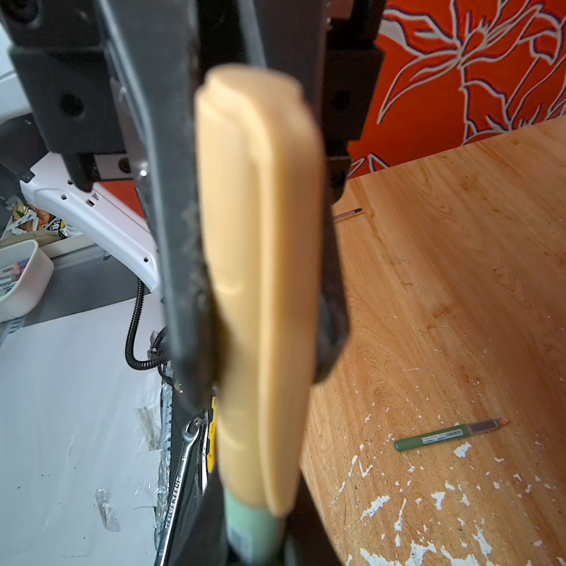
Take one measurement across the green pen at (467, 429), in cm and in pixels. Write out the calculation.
Real span ≈ 12.6 cm
Edge pixels: (394, 446), (508, 421)
Span in pixels = √((508 − 394)² + (446 − 421)²) = 117 px
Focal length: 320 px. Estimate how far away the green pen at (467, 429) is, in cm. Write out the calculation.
Distance = focal length × real span ÷ span in pixels = 320 × 12.6 ÷ 117 = 34.5 cm
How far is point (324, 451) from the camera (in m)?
0.381
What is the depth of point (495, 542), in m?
0.301
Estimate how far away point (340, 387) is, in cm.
42.2
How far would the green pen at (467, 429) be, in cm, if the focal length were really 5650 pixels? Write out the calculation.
Distance = focal length × real span ÷ span in pixels = 5650 × 12.6 ÷ 117 = 608.5 cm
